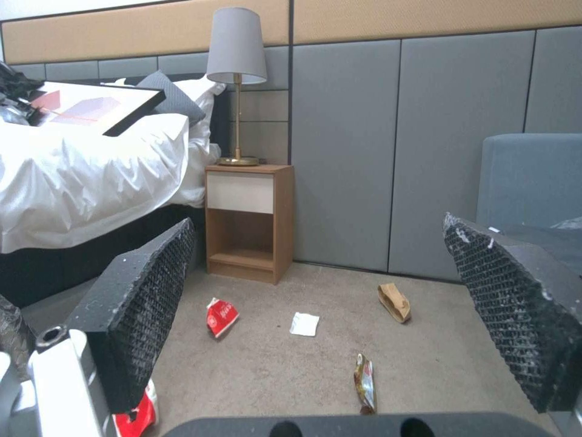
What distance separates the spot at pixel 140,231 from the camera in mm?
1049
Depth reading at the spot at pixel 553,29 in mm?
1064
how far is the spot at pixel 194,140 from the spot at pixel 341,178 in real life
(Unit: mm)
673
